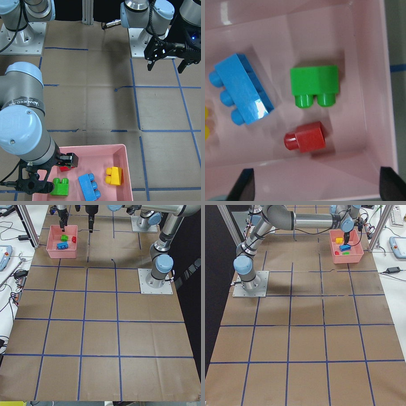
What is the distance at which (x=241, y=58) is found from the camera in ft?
0.94

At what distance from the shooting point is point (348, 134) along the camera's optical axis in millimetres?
319

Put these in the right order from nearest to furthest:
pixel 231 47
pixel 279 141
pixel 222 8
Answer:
pixel 222 8, pixel 231 47, pixel 279 141

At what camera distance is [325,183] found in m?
0.26

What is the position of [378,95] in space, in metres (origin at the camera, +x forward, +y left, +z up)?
(0.234, -0.083, 0.005)

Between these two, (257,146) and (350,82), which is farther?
(257,146)

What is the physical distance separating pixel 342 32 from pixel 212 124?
9.63 inches

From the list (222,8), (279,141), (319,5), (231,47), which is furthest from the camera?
(279,141)

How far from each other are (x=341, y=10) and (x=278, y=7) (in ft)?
0.28

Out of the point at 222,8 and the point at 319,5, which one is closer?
the point at 222,8

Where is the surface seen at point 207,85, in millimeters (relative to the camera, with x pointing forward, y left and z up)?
(313, 151, 23)

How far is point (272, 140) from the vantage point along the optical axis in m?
0.33

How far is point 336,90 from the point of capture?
27.5 centimetres

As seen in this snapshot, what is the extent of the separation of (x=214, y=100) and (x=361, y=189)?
0.24 meters

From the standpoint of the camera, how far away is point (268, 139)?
32.7cm

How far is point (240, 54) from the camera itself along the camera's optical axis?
28.8 centimetres

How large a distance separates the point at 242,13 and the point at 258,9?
2.2 cm

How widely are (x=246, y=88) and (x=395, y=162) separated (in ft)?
0.67

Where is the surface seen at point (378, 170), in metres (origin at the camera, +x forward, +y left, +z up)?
(0.268, -0.094, -0.090)

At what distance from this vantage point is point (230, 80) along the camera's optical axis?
0.28m

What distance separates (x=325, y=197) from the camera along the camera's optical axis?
0.23 m

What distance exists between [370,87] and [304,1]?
135 millimetres

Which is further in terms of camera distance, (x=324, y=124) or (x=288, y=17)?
(x=324, y=124)
